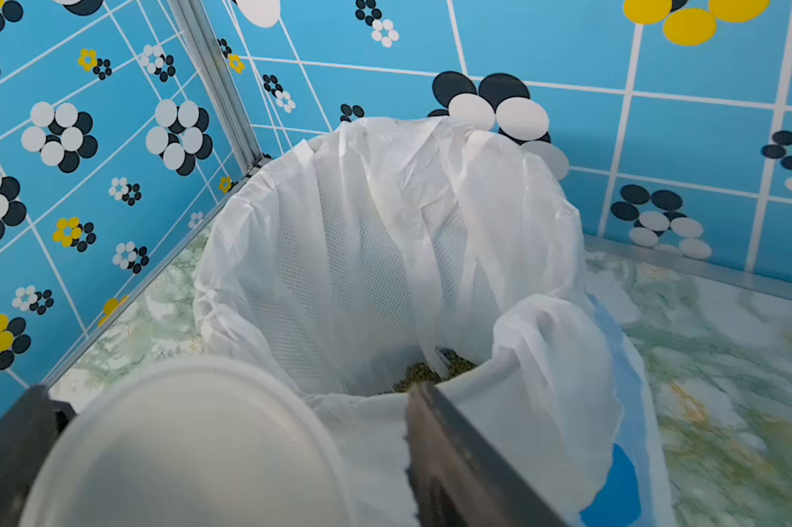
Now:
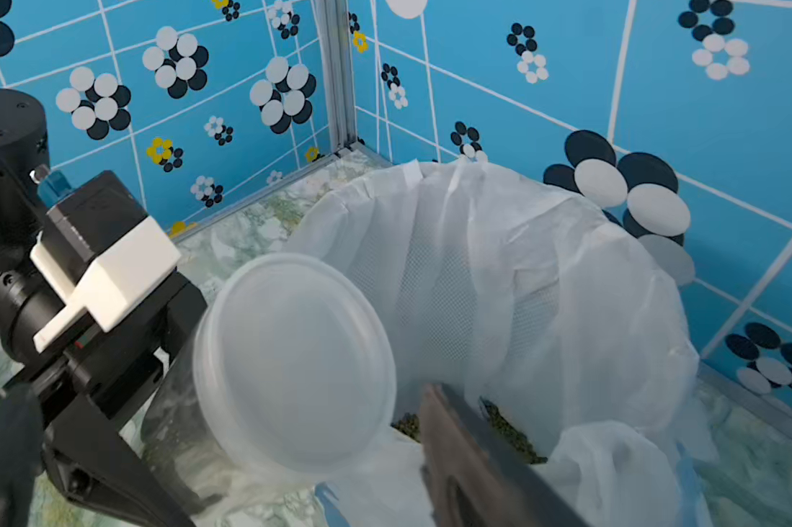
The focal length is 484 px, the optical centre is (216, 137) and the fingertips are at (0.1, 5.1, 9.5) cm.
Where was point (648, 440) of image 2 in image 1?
[562, 299]
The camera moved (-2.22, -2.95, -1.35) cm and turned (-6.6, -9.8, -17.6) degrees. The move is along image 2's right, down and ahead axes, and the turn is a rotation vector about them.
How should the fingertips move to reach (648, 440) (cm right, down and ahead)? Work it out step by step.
Same point in image 1: (562, 299)
Lens distortion: small, but non-square pixels can throw off triangulation
Estimated depth ≈ 22.5 cm
Right of the camera ≈ 20.1 cm
Down from the camera ≈ 13.3 cm
From the fingertips = (right, down, depth) - fingertips = (20.1, 13.3, 22.5) - (0.1, 5.1, 9.5) = (20.0, 8.2, 13.0) cm
If I closed now, would that point be between the fingertips? no
